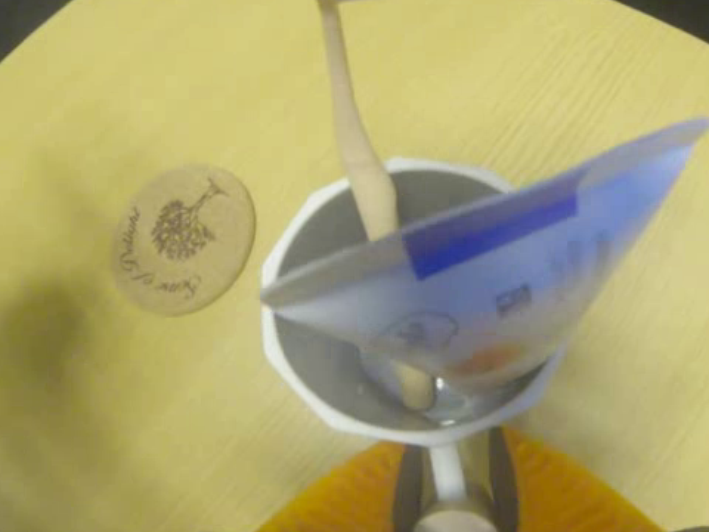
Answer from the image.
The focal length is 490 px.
Q: Say whether the spot at (73, 382) is located less than 20 inches from the camera that shot this. Answer yes or no.
A: yes
Q: How do the spot at (457, 494) and the spot at (84, 225) compare, which is closer to the camera?
A: the spot at (457, 494)
Q: Is distance camera to the spot at (201, 312) smaller than 12 inches? Answer yes or no.
A: yes
Q: What's the range from the camera to the spot at (650, 77)? A rough figure will do.
A: about 9 inches
